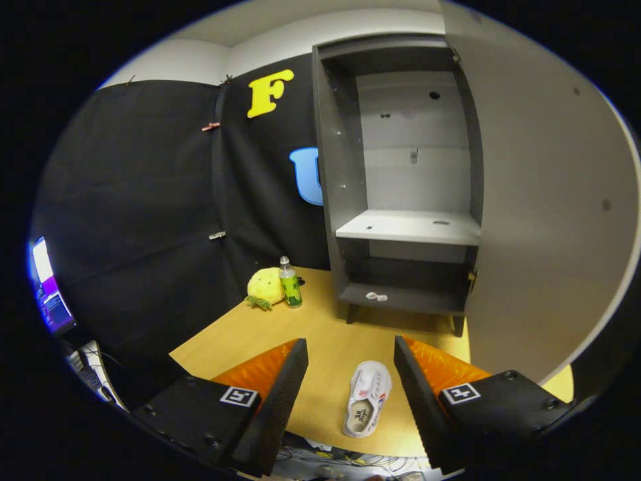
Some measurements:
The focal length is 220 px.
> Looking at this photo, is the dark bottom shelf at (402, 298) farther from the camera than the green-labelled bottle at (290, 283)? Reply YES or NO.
NO
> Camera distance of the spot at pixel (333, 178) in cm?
Looks like 46.5cm.
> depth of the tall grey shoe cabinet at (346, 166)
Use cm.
It's 52.9cm away.
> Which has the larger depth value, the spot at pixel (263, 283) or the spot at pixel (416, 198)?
The spot at pixel (263, 283) lies farther out.
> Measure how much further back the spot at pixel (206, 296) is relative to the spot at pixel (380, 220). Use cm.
Around 36.2cm, I think.
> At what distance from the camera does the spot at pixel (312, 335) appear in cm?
58.7cm from the camera.
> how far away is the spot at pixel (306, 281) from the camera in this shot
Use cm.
That's 92.5cm.
